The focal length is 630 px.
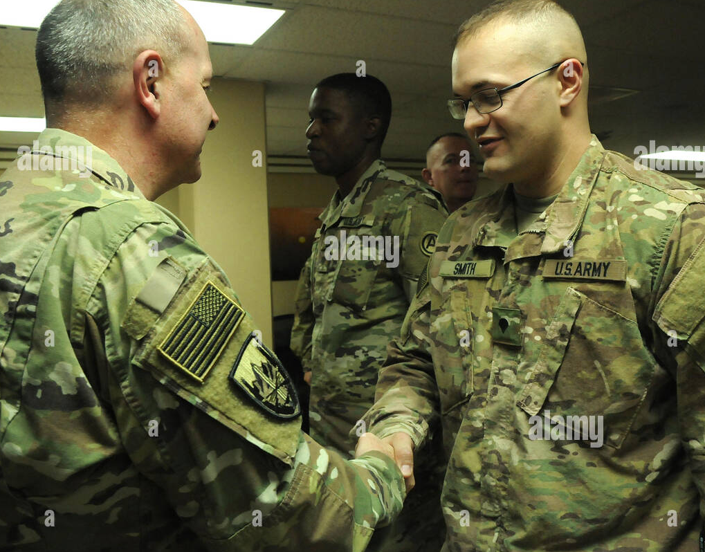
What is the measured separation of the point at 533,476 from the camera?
1.14 meters

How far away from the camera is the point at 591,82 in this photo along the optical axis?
4437 millimetres

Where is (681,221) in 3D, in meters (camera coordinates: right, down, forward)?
(0.56, -0.09, 1.07)

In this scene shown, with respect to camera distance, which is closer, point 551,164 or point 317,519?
point 317,519

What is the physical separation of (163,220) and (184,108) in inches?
11.2

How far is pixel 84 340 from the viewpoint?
80cm

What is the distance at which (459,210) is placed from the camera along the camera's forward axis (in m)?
1.55

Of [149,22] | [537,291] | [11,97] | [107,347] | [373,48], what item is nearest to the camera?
[107,347]

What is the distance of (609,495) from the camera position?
1084 mm

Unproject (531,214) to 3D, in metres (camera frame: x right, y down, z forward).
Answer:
(0.38, -0.13, 1.34)

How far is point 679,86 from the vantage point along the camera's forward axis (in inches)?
178

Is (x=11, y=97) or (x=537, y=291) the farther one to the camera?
(x=11, y=97)

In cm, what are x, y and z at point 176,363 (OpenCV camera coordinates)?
(-21, 11, 76)

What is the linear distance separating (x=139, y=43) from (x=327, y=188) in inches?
261

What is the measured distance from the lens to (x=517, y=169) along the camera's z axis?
1267mm

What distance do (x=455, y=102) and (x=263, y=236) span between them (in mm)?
3084

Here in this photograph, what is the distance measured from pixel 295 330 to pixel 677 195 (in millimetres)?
2346

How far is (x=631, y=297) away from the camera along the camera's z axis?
42.6 inches

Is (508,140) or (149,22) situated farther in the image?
(508,140)

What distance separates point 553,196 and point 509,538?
679 millimetres

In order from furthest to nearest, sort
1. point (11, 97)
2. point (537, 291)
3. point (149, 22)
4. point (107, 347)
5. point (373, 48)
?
point (11, 97) > point (373, 48) > point (537, 291) > point (149, 22) > point (107, 347)

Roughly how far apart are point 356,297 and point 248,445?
1516 millimetres

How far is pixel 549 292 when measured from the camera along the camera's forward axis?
1171mm
